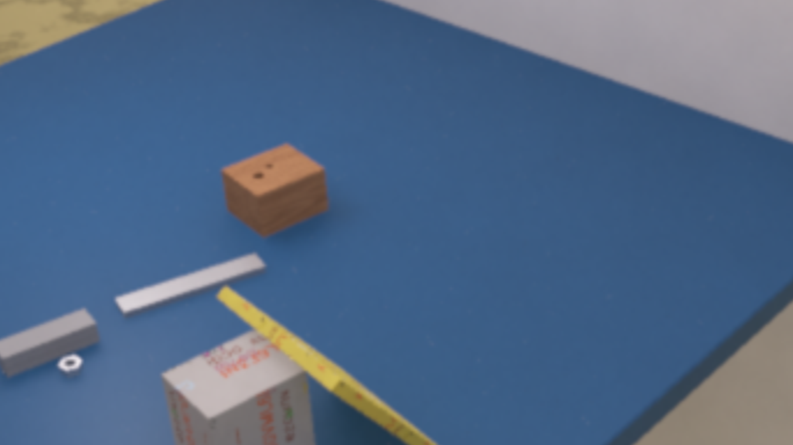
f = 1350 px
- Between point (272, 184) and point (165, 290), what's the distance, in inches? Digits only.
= 5.8
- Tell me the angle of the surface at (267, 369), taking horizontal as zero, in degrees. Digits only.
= 0
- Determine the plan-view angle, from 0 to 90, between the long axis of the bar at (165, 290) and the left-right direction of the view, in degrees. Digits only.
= 28
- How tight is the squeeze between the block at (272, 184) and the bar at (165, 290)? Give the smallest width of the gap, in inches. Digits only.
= 1.5
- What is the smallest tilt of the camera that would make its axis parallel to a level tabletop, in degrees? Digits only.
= 33
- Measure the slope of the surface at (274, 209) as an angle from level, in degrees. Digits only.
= 90
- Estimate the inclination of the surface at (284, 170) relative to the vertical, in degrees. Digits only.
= 89
